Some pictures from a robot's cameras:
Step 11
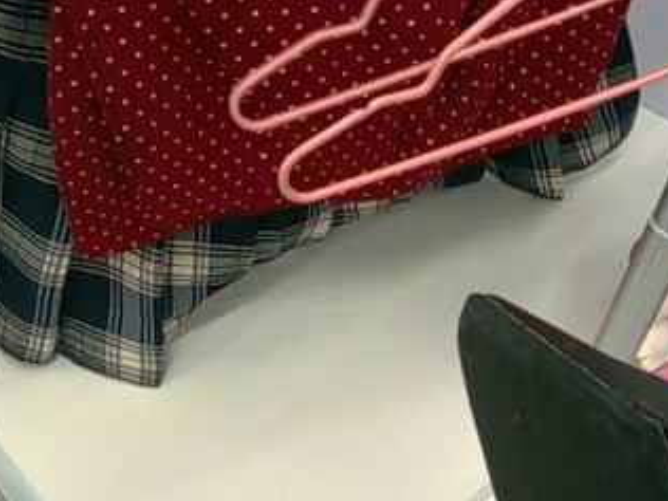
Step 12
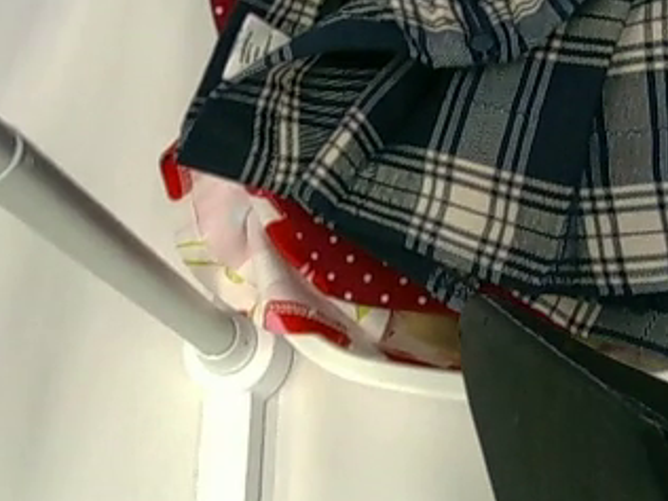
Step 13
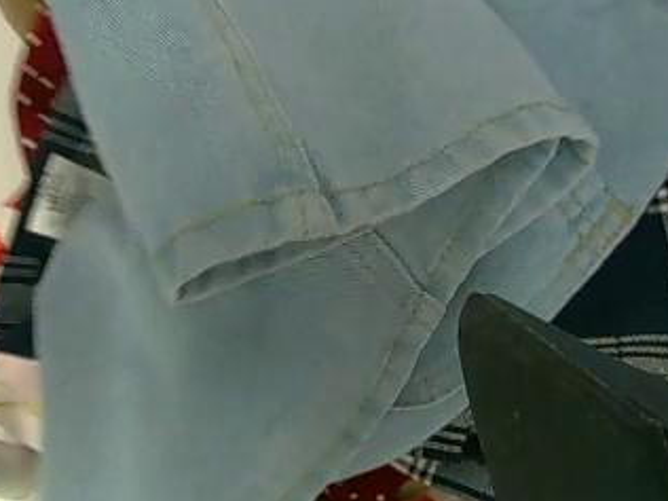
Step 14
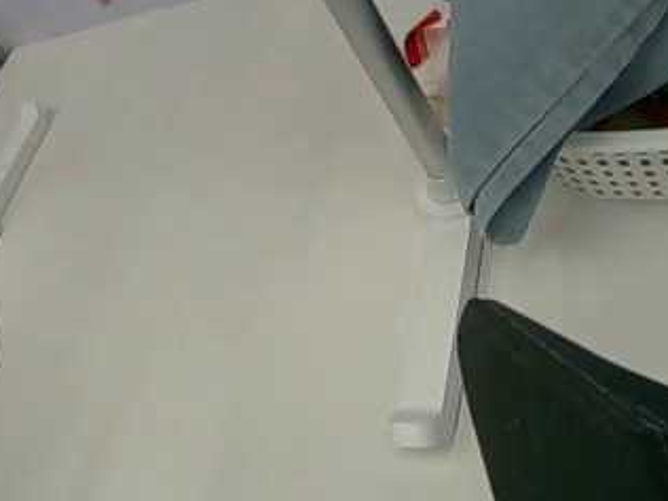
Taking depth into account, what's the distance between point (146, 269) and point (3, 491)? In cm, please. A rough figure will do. around 21cm
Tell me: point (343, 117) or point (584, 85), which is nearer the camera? point (584, 85)
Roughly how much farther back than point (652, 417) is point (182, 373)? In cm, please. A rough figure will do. around 51cm
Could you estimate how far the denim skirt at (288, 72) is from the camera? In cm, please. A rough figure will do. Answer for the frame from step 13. around 23cm
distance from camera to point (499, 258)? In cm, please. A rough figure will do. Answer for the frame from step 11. around 75cm
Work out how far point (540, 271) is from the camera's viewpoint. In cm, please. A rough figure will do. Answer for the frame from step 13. around 29cm
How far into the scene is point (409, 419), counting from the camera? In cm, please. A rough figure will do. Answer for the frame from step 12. around 45cm
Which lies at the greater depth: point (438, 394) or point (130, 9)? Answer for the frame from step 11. point (438, 394)
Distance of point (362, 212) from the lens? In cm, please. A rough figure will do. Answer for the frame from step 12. around 33cm
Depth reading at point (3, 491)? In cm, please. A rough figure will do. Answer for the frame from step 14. around 61cm
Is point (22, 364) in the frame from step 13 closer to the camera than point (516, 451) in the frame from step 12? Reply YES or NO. NO
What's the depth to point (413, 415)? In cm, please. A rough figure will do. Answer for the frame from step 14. around 49cm
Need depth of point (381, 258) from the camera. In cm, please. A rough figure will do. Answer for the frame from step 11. around 74cm
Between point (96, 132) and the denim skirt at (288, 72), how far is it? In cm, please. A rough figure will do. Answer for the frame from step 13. around 6cm
